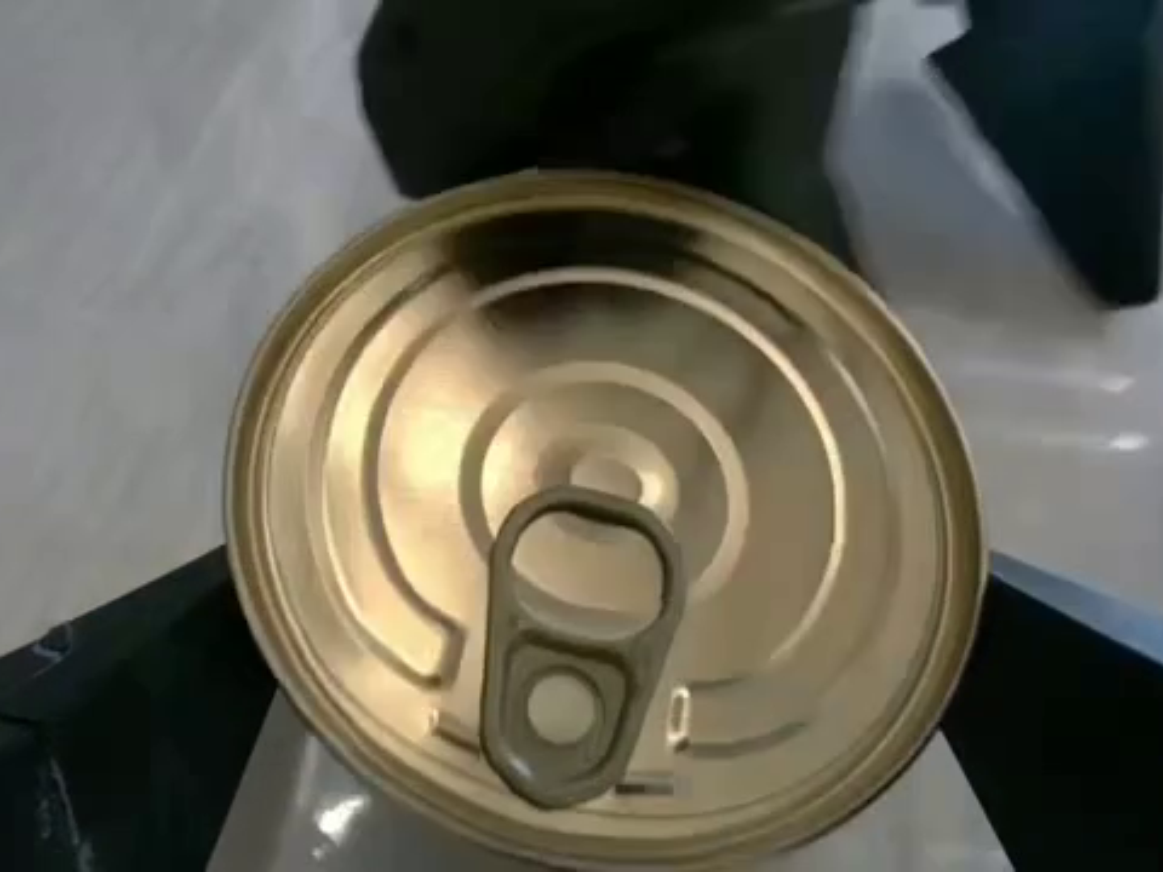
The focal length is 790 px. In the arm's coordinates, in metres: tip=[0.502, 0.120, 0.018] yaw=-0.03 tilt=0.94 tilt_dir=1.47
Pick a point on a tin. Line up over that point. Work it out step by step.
Tin: at (597, 507)
Spot straight below the gripper: (612, 571)
Gap right in the image ≈ -0.007 m
Gap up in the image ≈ -0.005 m (measured parallel to the ground, though from here the point appears above the landing spot)
Image right, in the arm's axes = (cos(yaw), sin(yaw)) = (cos(-0.03), sin(-0.03)) = (1.000, -0.030)
Image up, in the arm's axes = (-sin(yaw), cos(yaw)) = (0.030, 1.000)
Move = gap right * image right + gap up * image up = -0.007 * (1.000, -0.030) + (-0.005) * (0.030, 1.000) = (-0.007, -0.005) m
Goal = tip + move = (0.502, 0.120) + (-0.007, -0.005) = (0.495, 0.115) m
Distance to move = sqrt((-0.007)^2 + (-0.005)^2) = 0.009 m
Already lined up (within 0.02 m)? 0.009 < 0.02, so yes
